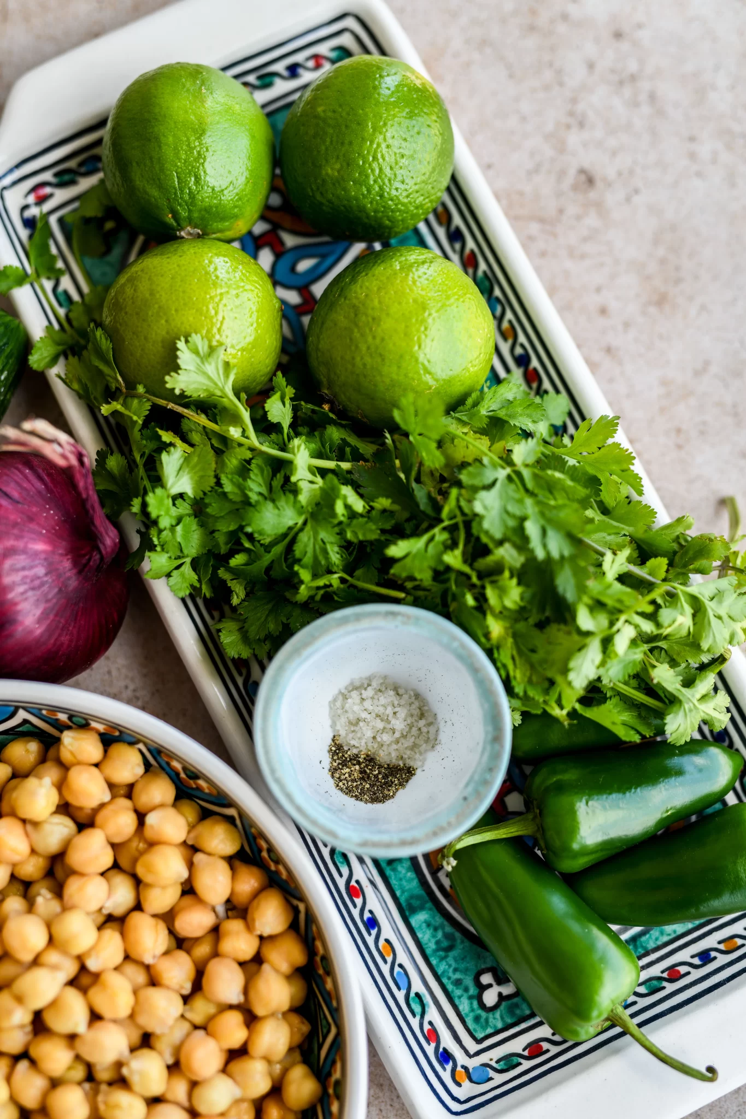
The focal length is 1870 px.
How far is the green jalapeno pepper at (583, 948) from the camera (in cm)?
54.8
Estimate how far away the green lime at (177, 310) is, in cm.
52.8
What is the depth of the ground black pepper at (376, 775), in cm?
54.1
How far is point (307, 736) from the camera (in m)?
0.520
